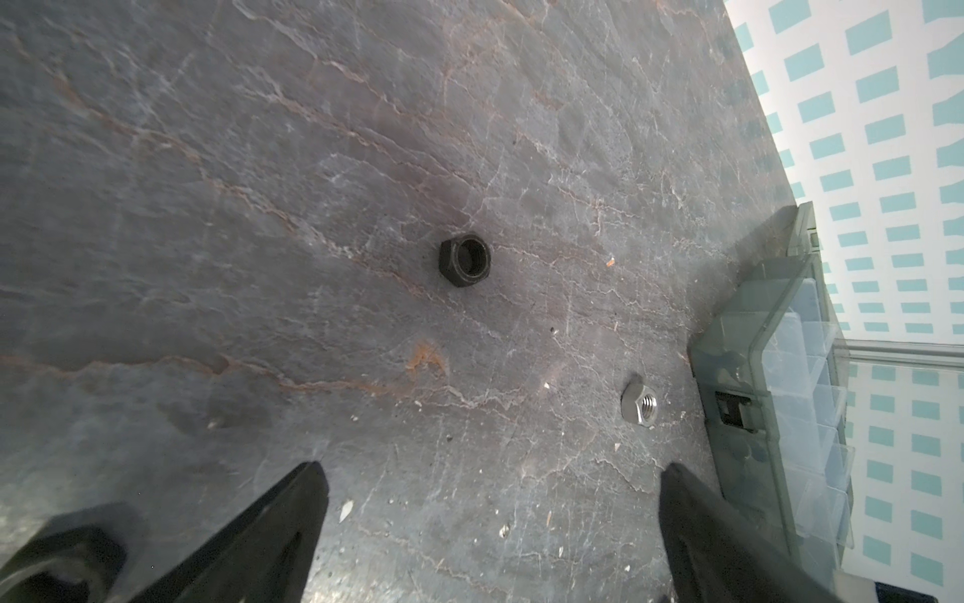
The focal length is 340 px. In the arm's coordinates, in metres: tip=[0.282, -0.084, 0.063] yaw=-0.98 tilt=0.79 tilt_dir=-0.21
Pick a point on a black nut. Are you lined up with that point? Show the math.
Black nut: at (463, 254)
Going straight down, the gripper lands at: (406, 431)
Gap right in the image ≈ 0.024 m
Gap up in the image ≈ 0.070 m
Image right, in the arm's axes = (cos(yaw), sin(yaw)) = (cos(-0.98), sin(-0.98)) = (0.557, -0.830)
Image up, in the arm's axes = (-sin(yaw), cos(yaw)) = (0.830, 0.557)
Move = gap right · image right + gap up · image up = 0.024 · (0.557, -0.830) + 0.070 · (0.830, 0.557) = (0.071, 0.019) m
Target = tip + move = (0.282, -0.084) + (0.071, 0.019) = (0.353, -0.065) m
Distance to move = √(0.071² + 0.019²) = 0.073 m
Lined up (within 0.02 m)? 0.073 ≥ 0.02, so no
